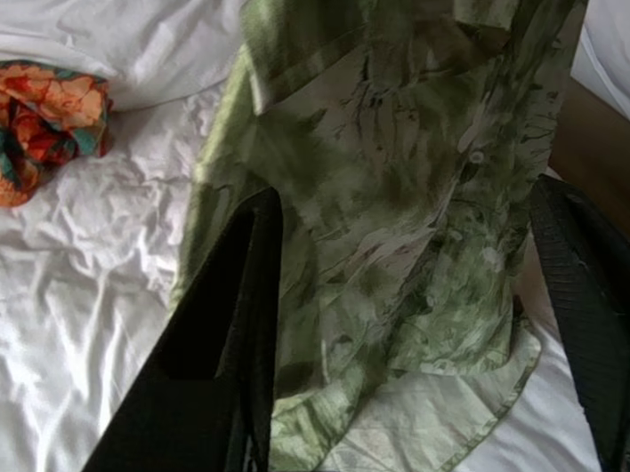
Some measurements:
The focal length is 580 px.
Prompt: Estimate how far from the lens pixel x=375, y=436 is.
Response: Its depth is about 63.1 centimeters.

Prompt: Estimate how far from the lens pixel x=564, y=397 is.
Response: Its depth is about 65.0 centimeters.

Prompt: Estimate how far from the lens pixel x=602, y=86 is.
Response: Its depth is about 137.4 centimeters.

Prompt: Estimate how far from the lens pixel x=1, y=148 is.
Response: Its depth is about 82.7 centimeters.

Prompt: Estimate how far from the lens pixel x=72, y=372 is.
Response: Its depth is about 69.2 centimeters.

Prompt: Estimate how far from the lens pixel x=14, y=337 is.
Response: Its depth is about 72.2 centimeters.

